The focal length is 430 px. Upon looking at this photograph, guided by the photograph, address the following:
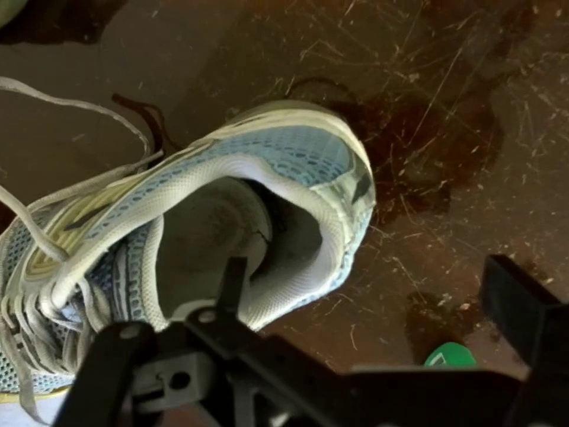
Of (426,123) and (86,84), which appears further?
(86,84)

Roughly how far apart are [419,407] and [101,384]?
0.203ft

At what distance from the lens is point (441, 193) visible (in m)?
0.236

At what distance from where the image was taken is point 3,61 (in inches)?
10.23

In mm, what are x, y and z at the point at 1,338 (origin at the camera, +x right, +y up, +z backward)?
(-139, -62, -214)

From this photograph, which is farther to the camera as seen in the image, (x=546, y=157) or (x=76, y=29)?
(x=76, y=29)

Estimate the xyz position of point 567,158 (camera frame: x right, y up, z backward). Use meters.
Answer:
(0.146, 0.028, -0.224)

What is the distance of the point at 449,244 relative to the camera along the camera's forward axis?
0.241 meters

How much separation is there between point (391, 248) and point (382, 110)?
0.253 ft

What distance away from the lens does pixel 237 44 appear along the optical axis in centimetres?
23.7

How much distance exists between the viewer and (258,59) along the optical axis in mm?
237

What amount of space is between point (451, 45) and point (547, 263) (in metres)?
0.127

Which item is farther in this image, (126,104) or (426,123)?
(126,104)

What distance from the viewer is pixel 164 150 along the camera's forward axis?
254 mm

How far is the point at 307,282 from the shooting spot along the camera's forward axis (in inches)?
6.41

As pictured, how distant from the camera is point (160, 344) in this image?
0.361 ft

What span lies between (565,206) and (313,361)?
0.202 m

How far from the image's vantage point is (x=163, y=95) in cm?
24.9

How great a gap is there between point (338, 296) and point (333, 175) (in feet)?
0.392

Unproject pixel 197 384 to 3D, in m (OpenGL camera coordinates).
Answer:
(-0.023, -0.045, -0.115)

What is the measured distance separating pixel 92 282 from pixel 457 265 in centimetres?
18.7
